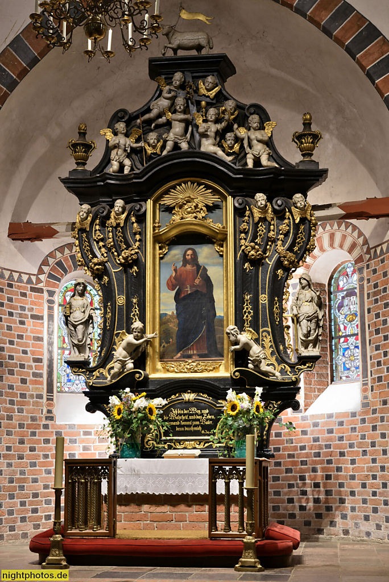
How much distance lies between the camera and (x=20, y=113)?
12.2m

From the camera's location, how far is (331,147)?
12758mm

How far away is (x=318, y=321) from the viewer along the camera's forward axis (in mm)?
10250

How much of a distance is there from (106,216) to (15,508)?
14.5ft

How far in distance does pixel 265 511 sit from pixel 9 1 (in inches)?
313

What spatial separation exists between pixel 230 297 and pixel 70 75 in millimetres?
4772

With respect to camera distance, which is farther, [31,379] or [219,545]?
[31,379]

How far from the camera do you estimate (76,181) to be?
10984mm

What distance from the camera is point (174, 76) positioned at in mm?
11133

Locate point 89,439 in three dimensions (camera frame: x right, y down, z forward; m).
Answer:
(-1.67, 2.35, 12.82)

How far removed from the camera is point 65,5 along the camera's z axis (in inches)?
273

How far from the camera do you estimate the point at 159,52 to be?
42.9ft

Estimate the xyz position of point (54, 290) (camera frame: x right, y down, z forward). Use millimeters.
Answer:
(-2266, -14, 13055)

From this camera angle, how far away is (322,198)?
12.9 meters

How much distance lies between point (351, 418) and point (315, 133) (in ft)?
13.6

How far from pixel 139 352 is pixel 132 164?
8.47 feet

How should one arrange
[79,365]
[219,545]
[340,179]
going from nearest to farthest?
[219,545] < [79,365] < [340,179]

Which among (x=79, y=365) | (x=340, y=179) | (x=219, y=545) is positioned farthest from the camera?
(x=340, y=179)

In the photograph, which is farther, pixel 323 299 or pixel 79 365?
pixel 323 299

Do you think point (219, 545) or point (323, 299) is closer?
point (219, 545)

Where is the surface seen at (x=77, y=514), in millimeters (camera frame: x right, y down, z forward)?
(-1230, 2350, 8500)

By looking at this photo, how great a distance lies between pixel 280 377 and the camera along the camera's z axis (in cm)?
1010

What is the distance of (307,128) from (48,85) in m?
4.24
